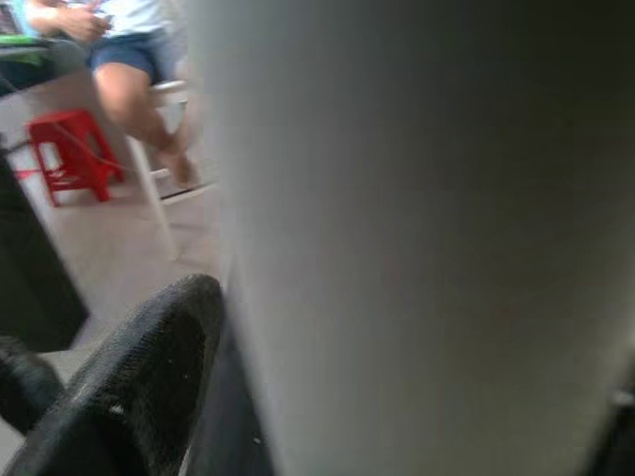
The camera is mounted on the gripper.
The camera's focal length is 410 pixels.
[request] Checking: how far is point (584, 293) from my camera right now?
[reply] 5.7 cm from the camera.
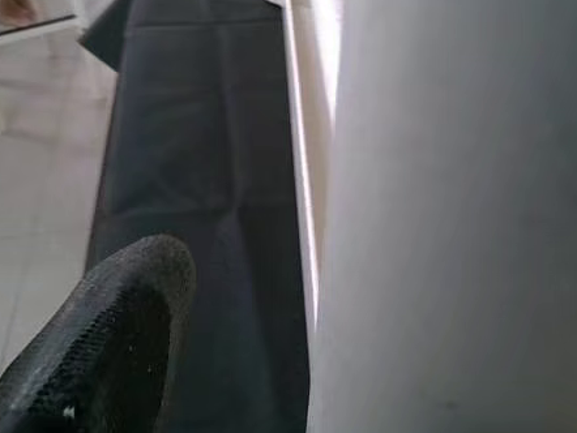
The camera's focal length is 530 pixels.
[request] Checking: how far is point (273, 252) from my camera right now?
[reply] 25.0 cm from the camera.
